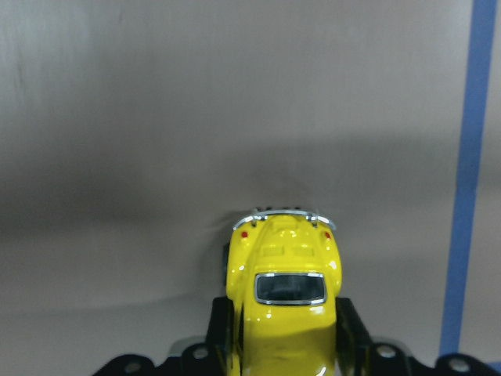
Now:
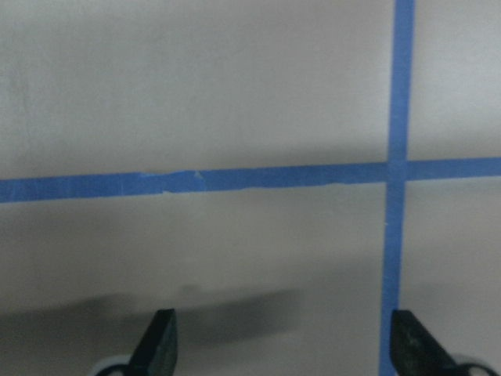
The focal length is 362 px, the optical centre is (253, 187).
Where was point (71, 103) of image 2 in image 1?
out of view
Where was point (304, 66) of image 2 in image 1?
out of view
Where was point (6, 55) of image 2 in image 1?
out of view
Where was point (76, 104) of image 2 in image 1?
out of view
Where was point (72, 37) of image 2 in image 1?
out of view
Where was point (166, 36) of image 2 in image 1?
out of view
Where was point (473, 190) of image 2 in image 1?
out of view
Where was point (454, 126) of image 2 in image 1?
out of view
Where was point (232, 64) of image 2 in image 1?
out of view
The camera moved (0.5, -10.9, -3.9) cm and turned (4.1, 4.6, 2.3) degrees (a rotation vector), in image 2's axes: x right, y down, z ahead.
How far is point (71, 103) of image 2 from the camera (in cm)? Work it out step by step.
Same point in image 1: out of view, so can't triangulate
Depth ≈ 16.4 cm
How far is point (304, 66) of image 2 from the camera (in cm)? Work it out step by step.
Same point in image 1: out of view, so can't triangulate
Depth ≈ 17.6 cm
